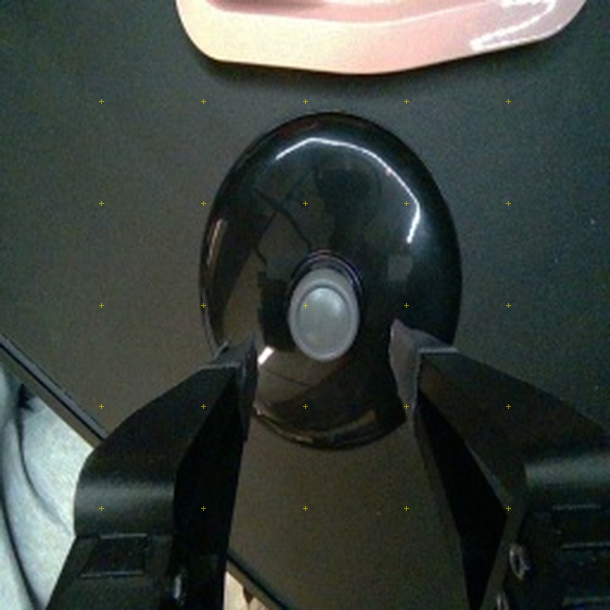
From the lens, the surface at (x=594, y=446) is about 7.2cm away.
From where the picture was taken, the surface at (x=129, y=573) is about 6.6cm away.
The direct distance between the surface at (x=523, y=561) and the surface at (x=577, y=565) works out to 1.0cm.
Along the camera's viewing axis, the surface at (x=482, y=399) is 8.8cm out.
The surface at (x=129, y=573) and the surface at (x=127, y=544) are 0.5cm apart.
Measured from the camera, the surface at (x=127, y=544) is 7.0cm away.
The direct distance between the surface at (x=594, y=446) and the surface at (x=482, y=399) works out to 2.2cm.
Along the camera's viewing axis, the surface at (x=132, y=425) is 8.4cm out.
